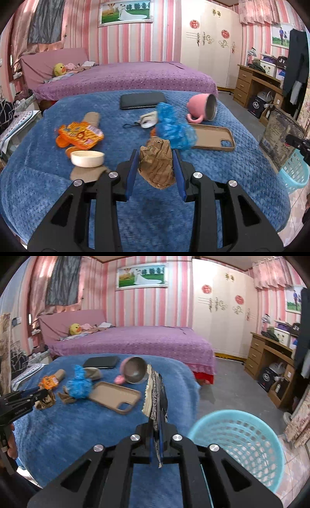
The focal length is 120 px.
Prompt: Say the depth of the light blue basket near <240, 442>.
Response: Approx. 0.246 m

Prompt: In this image, which is closer: the point at <75, 352> or the point at <106, 432>?
Response: The point at <106, 432>

Prompt: Give me the range from the camera to the point at <134, 363>.
Response: Approx. 0.349 m

Prompt: Who's farther from the camera here, the point at <241, 375> or the point at <246, 399>?
Response: The point at <241, 375>

Prompt: What depth does the camera see the point at <207, 334> at?
Response: Approx. 2.076 m

